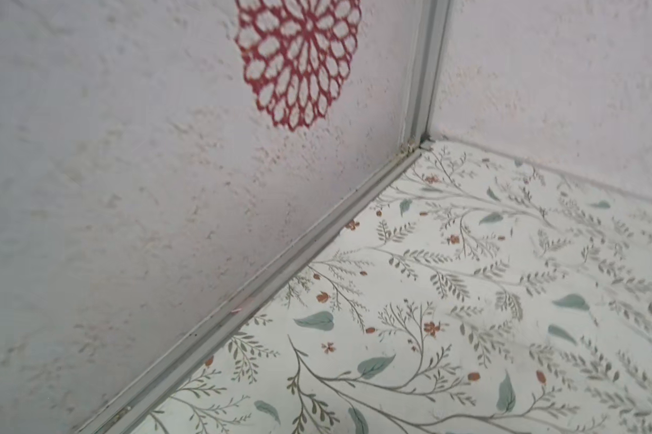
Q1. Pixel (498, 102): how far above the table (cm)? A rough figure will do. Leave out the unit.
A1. 6

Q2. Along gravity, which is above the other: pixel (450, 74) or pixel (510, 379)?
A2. pixel (450, 74)

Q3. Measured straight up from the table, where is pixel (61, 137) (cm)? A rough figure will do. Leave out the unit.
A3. 15

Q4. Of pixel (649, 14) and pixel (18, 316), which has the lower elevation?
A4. pixel (18, 316)

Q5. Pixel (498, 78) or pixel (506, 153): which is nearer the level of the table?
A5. pixel (506, 153)

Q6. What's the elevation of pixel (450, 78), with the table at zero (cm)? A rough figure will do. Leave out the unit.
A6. 7

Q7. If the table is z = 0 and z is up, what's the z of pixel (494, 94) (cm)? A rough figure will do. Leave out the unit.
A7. 6

